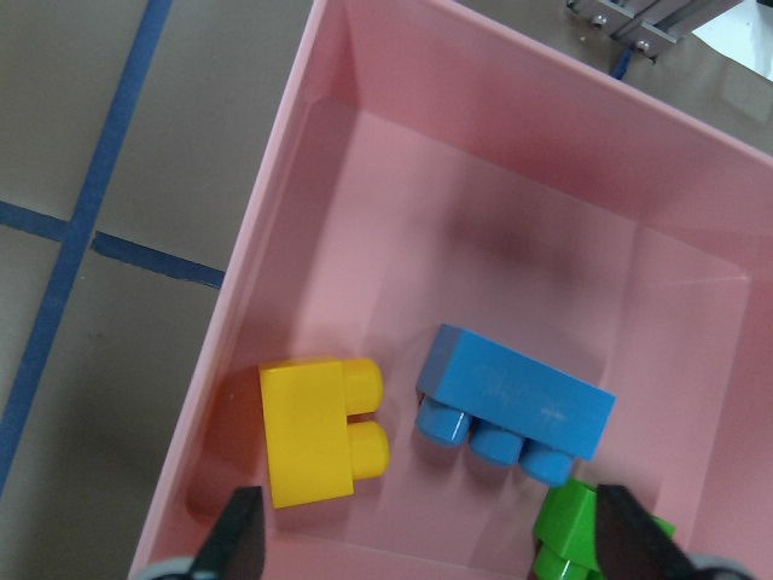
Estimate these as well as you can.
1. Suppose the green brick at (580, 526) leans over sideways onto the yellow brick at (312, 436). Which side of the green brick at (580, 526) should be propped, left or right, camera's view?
left
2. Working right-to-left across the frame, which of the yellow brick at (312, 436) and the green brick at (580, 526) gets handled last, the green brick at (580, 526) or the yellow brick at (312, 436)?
the yellow brick
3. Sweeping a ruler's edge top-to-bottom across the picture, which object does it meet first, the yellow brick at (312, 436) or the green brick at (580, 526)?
the yellow brick
